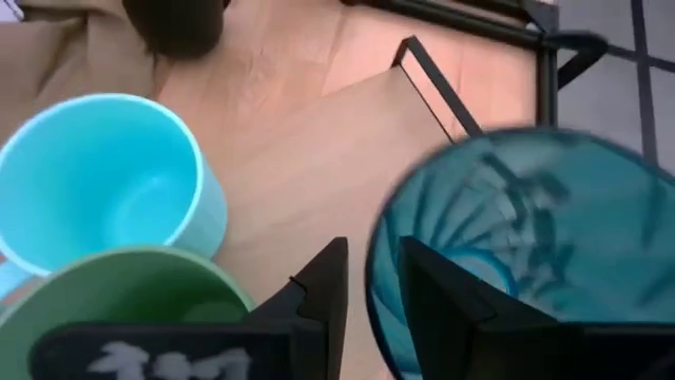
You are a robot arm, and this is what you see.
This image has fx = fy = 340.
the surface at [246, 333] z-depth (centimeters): 3
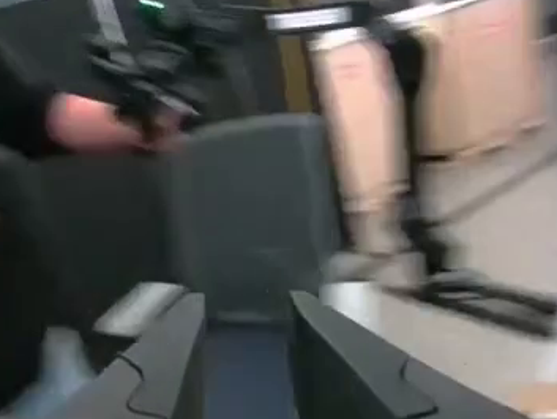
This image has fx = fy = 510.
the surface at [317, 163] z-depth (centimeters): 133
